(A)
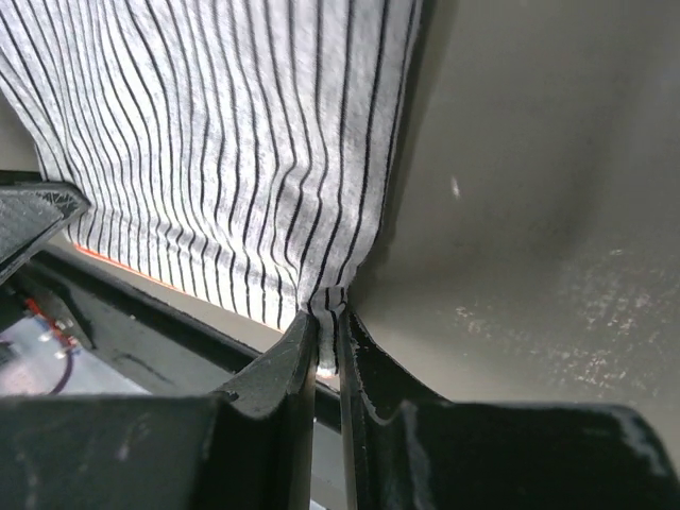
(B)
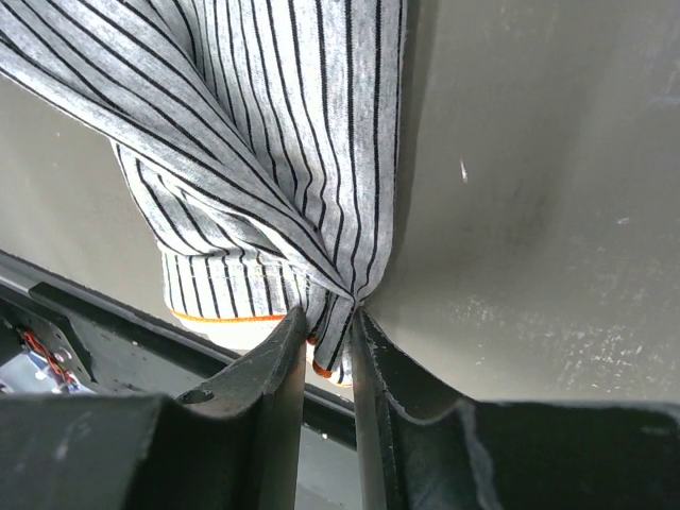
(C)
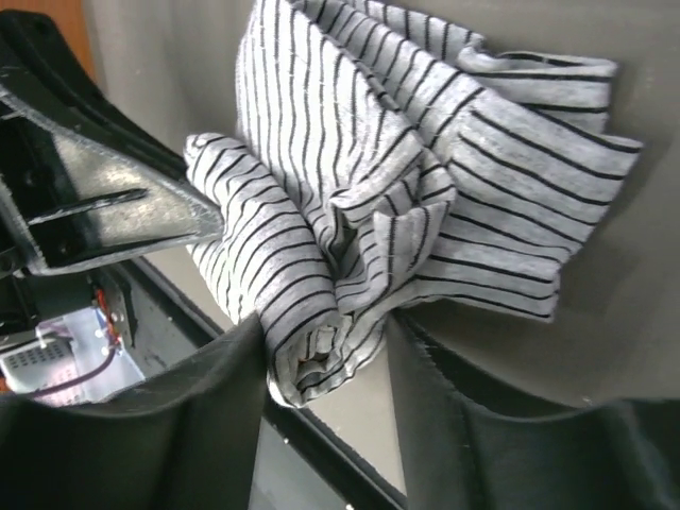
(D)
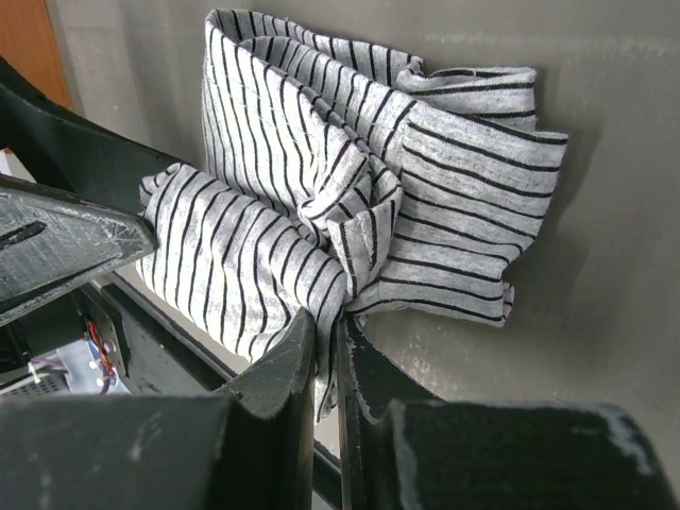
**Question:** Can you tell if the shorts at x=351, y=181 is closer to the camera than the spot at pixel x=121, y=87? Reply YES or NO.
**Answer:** YES

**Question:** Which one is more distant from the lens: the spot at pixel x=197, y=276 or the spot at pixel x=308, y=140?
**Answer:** The spot at pixel x=197, y=276

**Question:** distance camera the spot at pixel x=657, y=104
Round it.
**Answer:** 8 centimetres

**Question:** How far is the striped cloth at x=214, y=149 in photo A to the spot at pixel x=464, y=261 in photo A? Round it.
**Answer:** 9 centimetres

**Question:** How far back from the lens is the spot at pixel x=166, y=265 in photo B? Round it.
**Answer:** 15 centimetres

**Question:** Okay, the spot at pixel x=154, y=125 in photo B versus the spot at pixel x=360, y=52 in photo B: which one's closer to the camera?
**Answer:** The spot at pixel x=360, y=52 in photo B

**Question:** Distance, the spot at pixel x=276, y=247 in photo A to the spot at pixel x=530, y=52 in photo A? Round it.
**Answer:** 9 centimetres

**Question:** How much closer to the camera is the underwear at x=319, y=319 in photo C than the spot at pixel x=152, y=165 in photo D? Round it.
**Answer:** 7 centimetres

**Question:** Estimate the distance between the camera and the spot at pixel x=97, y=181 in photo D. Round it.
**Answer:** 20 centimetres

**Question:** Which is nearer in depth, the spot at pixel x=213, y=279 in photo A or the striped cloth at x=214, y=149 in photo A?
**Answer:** The striped cloth at x=214, y=149 in photo A

